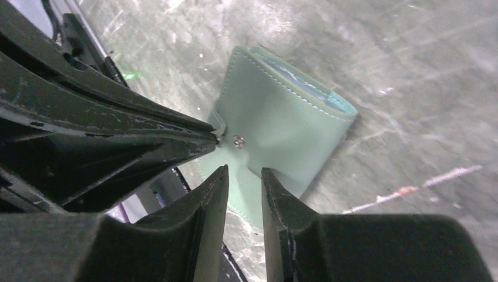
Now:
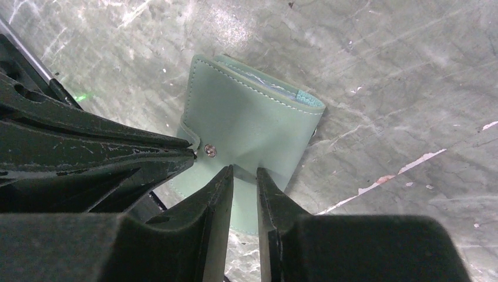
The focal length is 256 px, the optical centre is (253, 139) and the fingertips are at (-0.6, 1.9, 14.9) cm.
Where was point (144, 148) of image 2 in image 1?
[168, 126]
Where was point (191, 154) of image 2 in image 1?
[213, 139]
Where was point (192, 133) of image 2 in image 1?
[220, 119]
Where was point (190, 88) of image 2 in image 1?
[227, 78]
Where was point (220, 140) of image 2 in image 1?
[248, 131]
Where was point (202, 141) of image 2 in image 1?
[229, 128]
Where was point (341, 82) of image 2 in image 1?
[371, 81]
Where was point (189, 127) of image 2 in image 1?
[220, 114]
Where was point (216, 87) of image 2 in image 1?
[251, 80]
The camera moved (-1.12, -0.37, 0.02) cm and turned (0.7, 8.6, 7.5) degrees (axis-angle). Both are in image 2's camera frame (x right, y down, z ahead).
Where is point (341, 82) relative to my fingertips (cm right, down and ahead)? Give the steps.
Same point in image 1: (371, 81)
Lens distortion: small
With the camera's turn undone = (371, 81) rotated by (-0.7, -8.6, -7.5) degrees = (319, 76)
Parallax in x = 319 - 341 = -22 px
Pixels from centre = 319 - 253 = 66 px
Depth = (focal length · move right - pixels from centre · move ahead) / parallax = (256 · (-1.12) - 66 · 0.02) / (-22) = (-286.72 - 1.32) / (-22) = -288.04 / (-22) = 13.1 cm
Right of the camera = (x - centre x) · depth / focal length = (341 - 253) · 13.1 / 256 = 4.5 cm
Down from the camera = (y - centre y) · depth / focal length = (82 - 139) · 13.1 / 256 = -2.9 cm
From the fingertips = (right, down, depth) - fingertips = (4.5, -2.9, 13.1) - (-0.6, 1.9, 14.9) = (5.1, -4.8, -1.8) cm
Is that point where the fingertips would close? no
